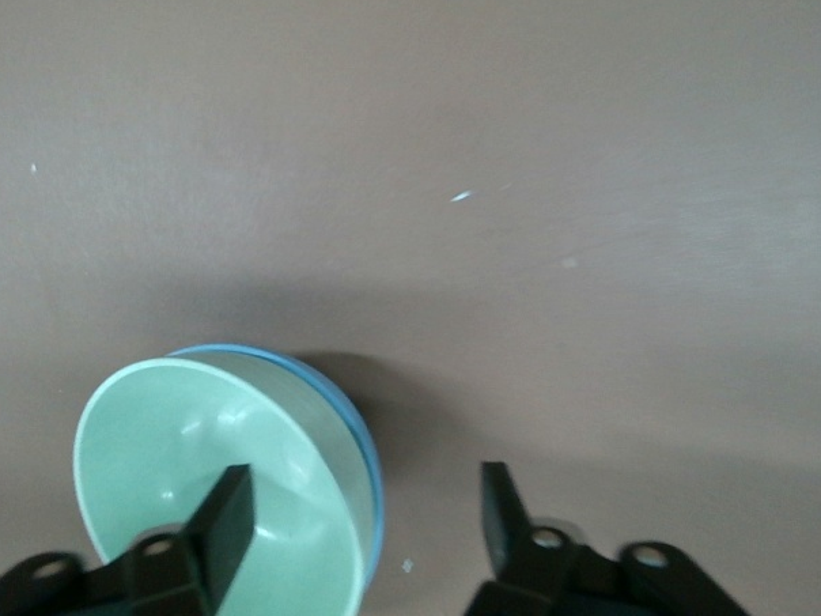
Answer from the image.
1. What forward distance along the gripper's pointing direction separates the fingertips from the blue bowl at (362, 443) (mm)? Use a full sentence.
The axial distance from the jaws to the blue bowl at (362, 443) is 48mm.
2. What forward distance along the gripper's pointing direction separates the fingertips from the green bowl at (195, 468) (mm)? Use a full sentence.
The axial distance from the jaws to the green bowl at (195, 468) is 76mm.
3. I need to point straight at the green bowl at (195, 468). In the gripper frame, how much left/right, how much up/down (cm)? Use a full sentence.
The alignment correction needed for the green bowl at (195, 468) in gripper coordinates is 8.4cm to the left and 3.1cm down.
